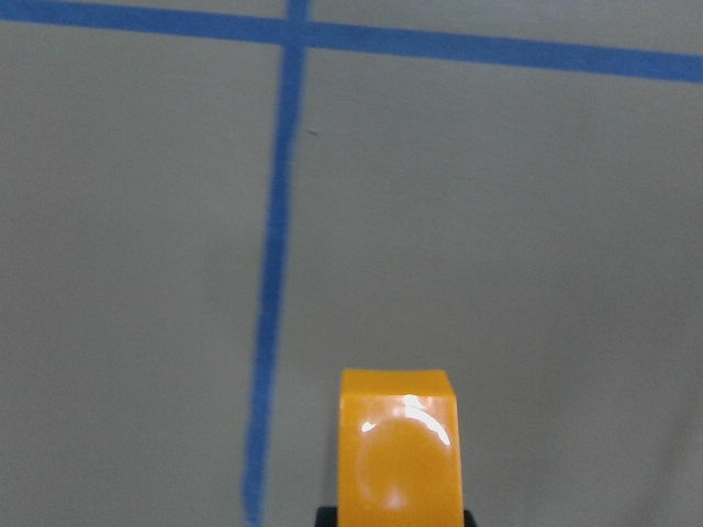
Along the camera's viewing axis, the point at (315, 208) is 209 mm out.
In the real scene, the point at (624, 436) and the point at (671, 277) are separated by 66 mm, point to point.
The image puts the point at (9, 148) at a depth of 222 mm.
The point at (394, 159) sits 206 mm from the camera.
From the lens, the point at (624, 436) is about 203 mm away.
